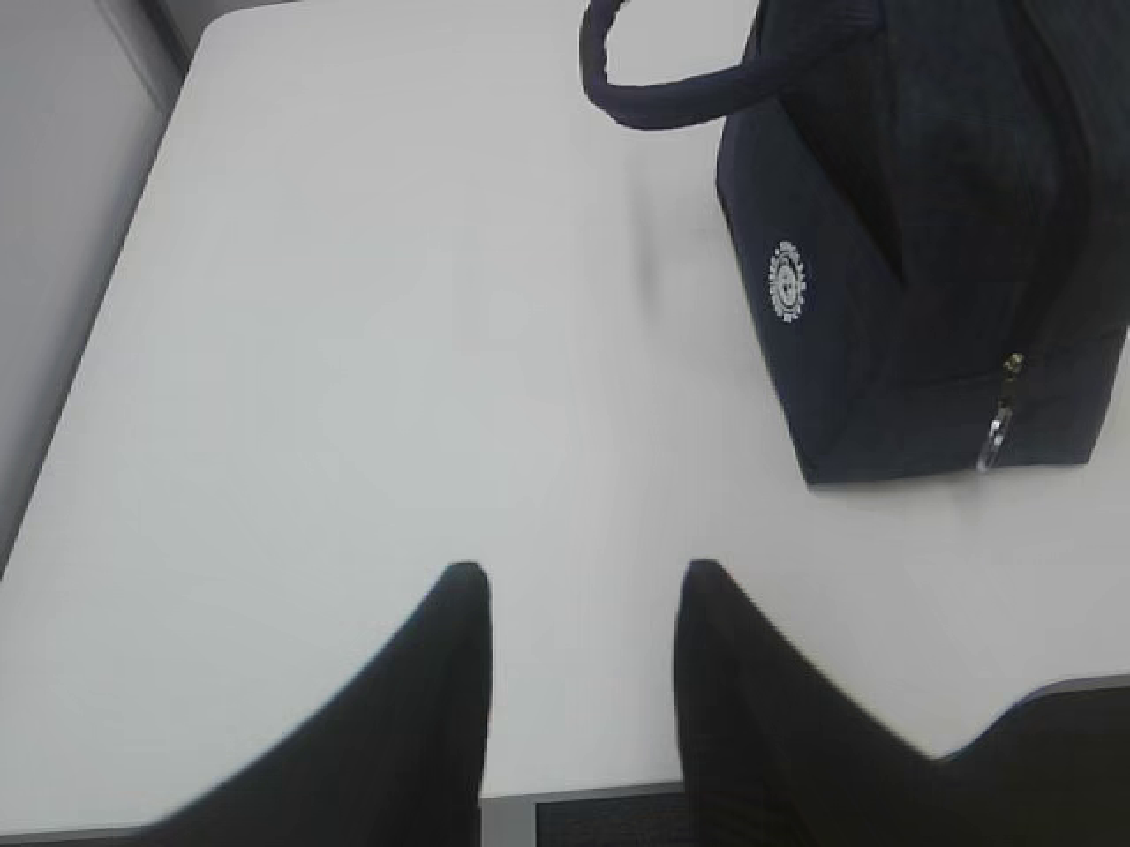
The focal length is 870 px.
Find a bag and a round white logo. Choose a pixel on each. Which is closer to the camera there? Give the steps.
Bag: pixel (924, 157), depth: about 26.9 cm
Round white logo: pixel (786, 269), depth: about 38.0 cm
Depths: 26.9 < 38.0
Answer: bag
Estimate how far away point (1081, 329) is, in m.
0.309
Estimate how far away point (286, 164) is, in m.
0.591
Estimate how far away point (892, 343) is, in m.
0.309
